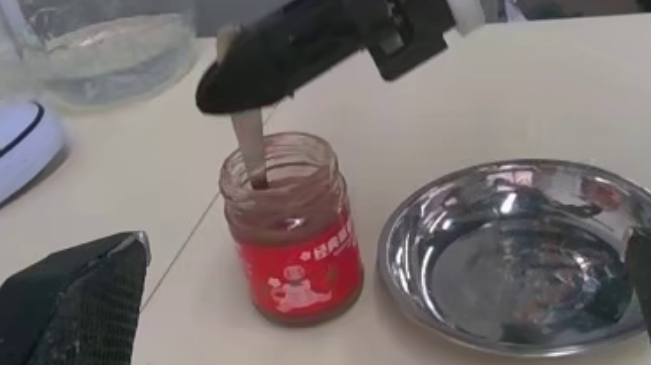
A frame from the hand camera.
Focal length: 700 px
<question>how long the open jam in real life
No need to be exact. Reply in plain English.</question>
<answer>My estimate is 9 cm.</answer>
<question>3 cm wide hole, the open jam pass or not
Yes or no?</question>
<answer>no</answer>
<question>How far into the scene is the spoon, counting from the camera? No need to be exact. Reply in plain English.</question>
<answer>It's about 31 cm away.</answer>
